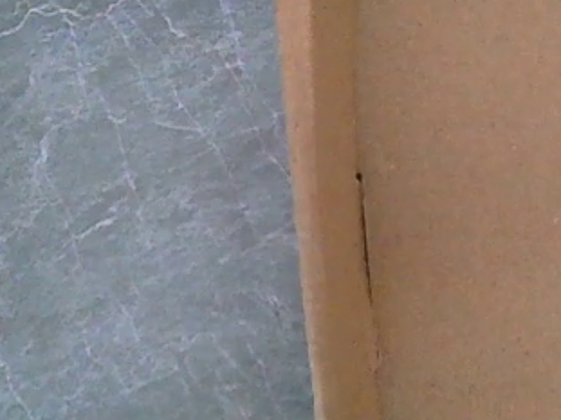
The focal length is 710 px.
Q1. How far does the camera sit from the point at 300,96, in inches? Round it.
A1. 4

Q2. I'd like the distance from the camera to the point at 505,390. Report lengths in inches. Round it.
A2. 6

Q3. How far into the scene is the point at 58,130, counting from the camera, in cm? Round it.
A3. 15

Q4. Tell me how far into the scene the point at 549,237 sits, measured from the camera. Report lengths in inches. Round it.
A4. 5

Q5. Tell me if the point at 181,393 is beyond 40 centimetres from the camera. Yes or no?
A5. No

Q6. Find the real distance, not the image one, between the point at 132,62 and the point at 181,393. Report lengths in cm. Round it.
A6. 7

